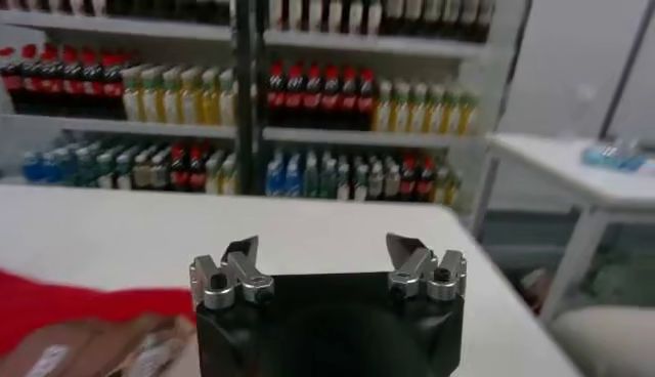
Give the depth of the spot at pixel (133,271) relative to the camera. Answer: 16.0 in
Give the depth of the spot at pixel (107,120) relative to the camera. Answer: 51.0 in
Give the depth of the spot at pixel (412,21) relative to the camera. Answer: 50.3 in
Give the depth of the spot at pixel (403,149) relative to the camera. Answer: 63.6 in
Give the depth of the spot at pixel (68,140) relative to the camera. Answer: 58.9 in
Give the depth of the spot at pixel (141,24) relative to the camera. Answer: 46.3 in
